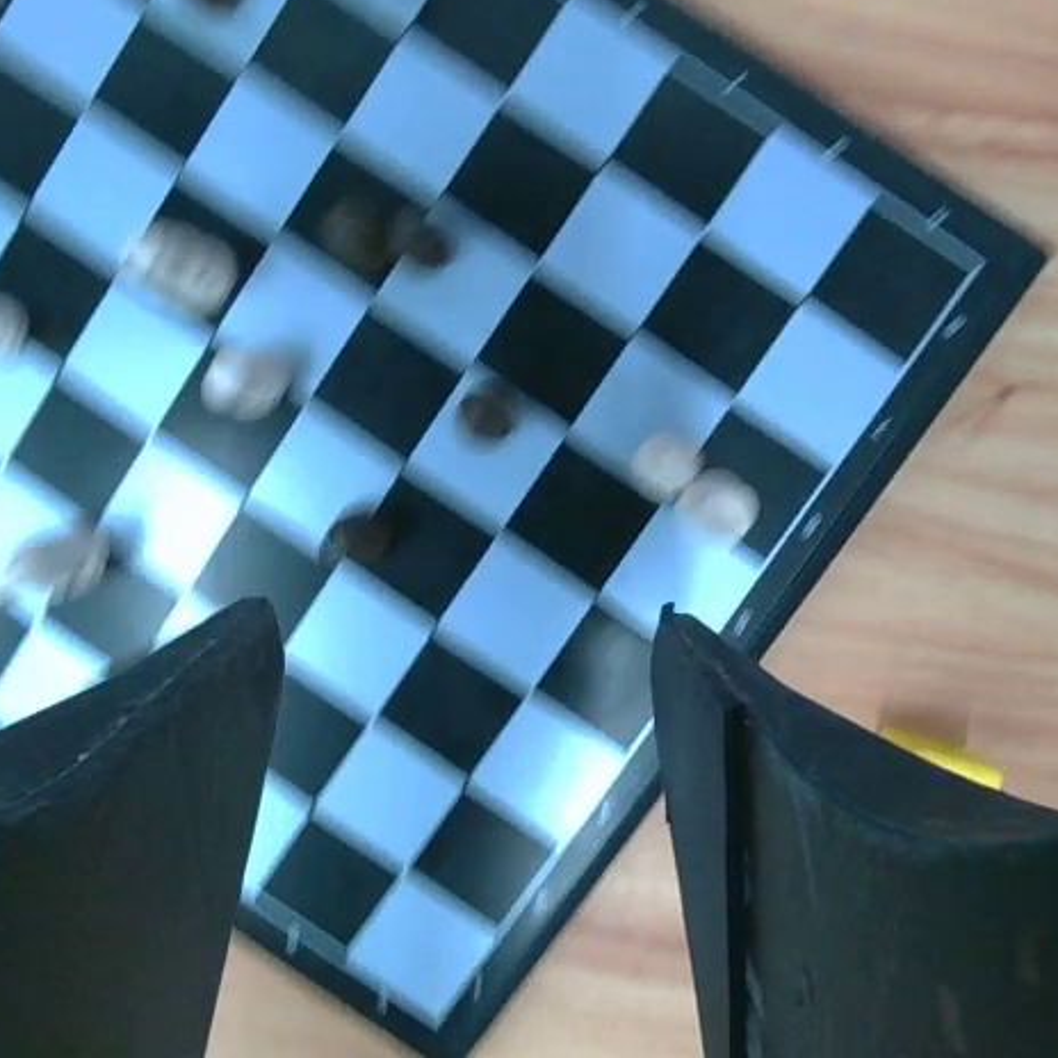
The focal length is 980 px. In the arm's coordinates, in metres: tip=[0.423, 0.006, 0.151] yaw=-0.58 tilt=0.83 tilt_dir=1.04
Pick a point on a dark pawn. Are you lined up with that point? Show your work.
Dark pawn: at (486, 409)
Going straight down, the gripper lands at: (507, 549)
Error right in the image ~ -0.004 m
Error up in the image ~ 0.038 m
Image right, in the arm's axes = (cos(yaw), sin(yaw)) = (cos(-0.58), sin(-0.58)) = (0.836, -0.548)
Image up, in the arm's axes = (-sin(yaw), cos(yaw)) = (0.548, 0.836)
Move = error right * image right + error up * image up = -0.004 * (0.836, -0.548) + 0.038 * (0.548, 0.836) = (0.017, 0.034) m
Target = tip + move = (0.423, 0.006) + (0.017, 0.034) = (0.440, 0.040) m
Length of the move = sqrt(0.017**2 + 0.034**2) = 0.038 m
Lined up (within 0.02 m)? 0.038 >= 0.02, so no
